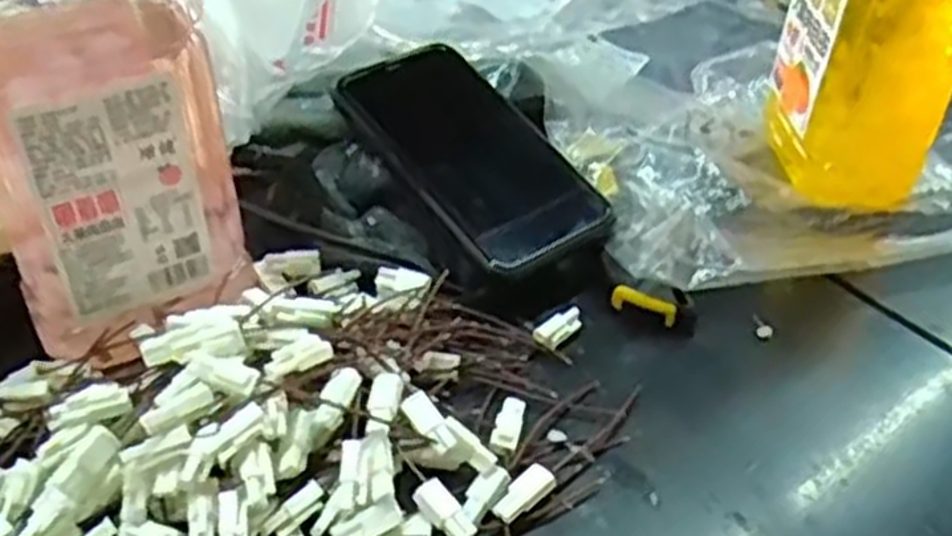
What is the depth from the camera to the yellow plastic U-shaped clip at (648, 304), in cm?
45.1
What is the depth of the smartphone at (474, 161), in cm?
48.5
